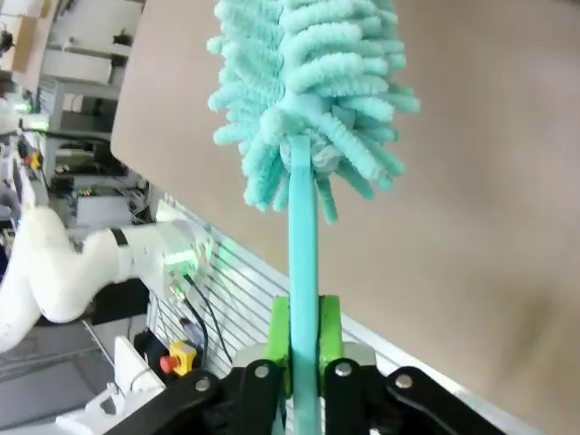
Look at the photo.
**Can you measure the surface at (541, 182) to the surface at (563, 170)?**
about 26 millimeters

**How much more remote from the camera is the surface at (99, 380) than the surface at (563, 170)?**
about 2926 millimeters

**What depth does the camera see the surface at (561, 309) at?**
about 290 millimeters

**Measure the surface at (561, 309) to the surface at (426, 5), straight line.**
about 365 millimeters

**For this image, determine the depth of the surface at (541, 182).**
about 301 millimeters

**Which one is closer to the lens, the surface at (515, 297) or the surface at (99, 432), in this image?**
the surface at (515, 297)

